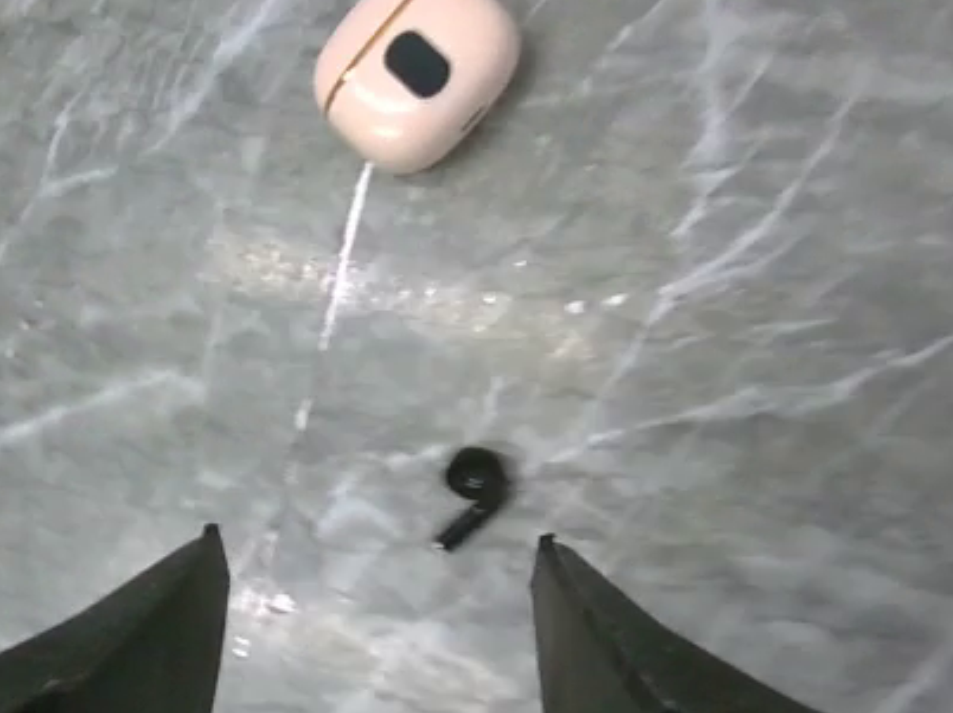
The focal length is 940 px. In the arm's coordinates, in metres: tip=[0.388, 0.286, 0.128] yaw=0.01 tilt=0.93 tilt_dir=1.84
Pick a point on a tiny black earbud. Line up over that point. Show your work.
Tiny black earbud: pixel (475, 474)
Where the gripper would land: (529, 519)
Offset right in the image: about -0.014 m
Offset up in the image: about 0.012 m
Image right, in the arm's axes = (cos(yaw), sin(yaw)) = (cos(0.01), sin(0.01)) = (1.000, 0.010)
Image up, in the arm's axes = (-sin(yaw), cos(yaw)) = (-0.010, 1.000)
Move = offset right * image right + offset up * image up = -0.014 * (1.000, 0.010) + 0.012 * (-0.010, 1.000) = (-0.014, 0.012) m
New position = tip + move = (0.388, 0.286) + (-0.014, 0.012) = (0.374, 0.298) m
Length of the move = sqrt((-0.014)^2 + 0.012^2) = 0.018 m
Already lined up (within 0.02 m)? 0.018 < 0.02, so yes
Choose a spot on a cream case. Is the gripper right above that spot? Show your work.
Cream case: pixel (423, 55)
Where the gripper would land: (529, 519)
Offset right in the image: about -0.022 m
Offset up in the image: about 0.120 m
Image right, in the arm's axes = (cos(yaw), sin(yaw)) = (cos(0.01), sin(0.01)) = (1.000, 0.010)
Image up, in the arm's axes = (-sin(yaw), cos(yaw)) = (-0.010, 1.000)
Move = offset right * image right + offset up * image up = -0.022 * (1.000, 0.010) + 0.120 * (-0.010, 1.000) = (-0.023, 0.120) m
New position = tip + move = (0.388, 0.286) + (-0.023, 0.120) = (0.365, 0.406) m
Length of the move = sqrt((-0.023)^2 + 0.120^2) = 0.122 m
Lined up (within 0.02 m)? 0.122 >= 0.02, so no
